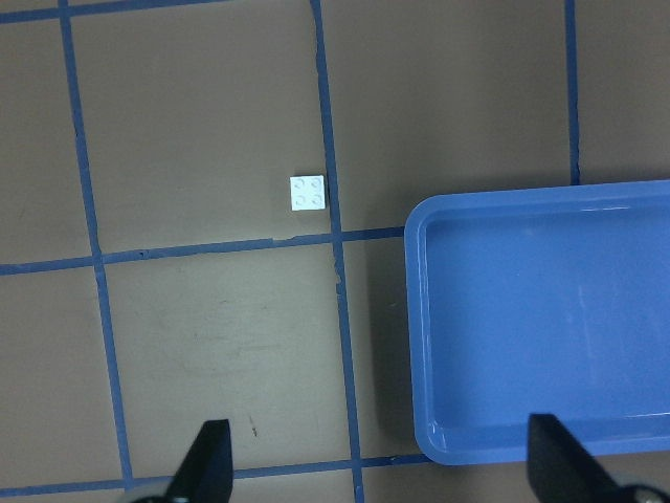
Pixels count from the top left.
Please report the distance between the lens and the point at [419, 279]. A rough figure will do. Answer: ~46 cm
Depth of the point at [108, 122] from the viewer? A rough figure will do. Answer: ~47 cm
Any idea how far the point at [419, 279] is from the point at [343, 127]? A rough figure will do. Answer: ~16 cm
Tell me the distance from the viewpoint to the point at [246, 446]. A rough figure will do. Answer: ~51 cm
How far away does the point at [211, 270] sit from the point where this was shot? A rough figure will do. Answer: ~49 cm
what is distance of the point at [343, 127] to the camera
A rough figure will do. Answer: ~48 cm
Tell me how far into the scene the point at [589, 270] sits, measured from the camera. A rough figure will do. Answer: ~49 cm
